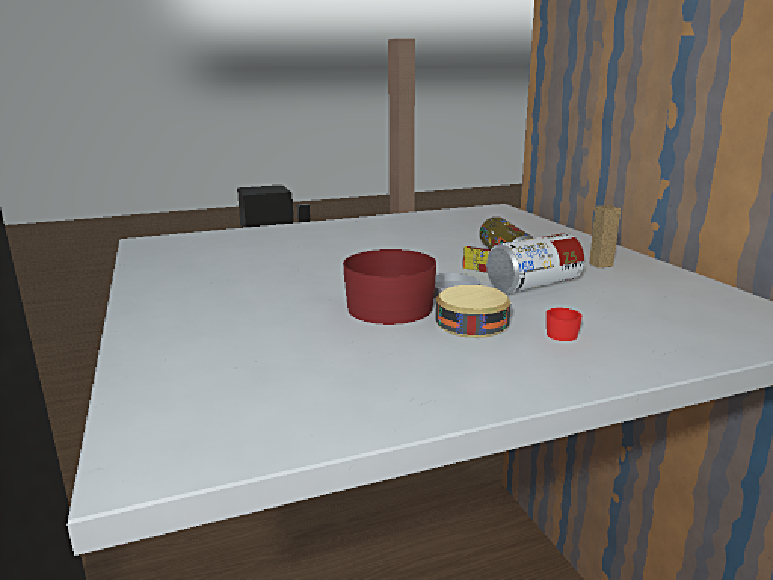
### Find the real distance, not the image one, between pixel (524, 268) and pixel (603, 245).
190 mm.

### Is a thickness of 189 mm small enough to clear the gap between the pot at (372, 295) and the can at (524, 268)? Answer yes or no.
No.

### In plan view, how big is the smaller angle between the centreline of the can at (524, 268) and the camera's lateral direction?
29°.

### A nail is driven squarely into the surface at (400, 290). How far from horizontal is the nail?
3°.

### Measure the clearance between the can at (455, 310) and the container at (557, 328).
39 mm.

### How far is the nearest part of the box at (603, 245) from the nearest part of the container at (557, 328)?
248 mm.

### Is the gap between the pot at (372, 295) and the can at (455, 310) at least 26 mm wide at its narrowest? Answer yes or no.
No.

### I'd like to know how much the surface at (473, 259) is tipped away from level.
90°.

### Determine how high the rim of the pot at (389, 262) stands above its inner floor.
53 mm.

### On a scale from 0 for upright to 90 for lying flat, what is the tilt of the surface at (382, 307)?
4°.

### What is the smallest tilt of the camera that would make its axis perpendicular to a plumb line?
20°.

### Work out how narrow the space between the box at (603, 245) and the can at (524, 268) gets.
73 mm.

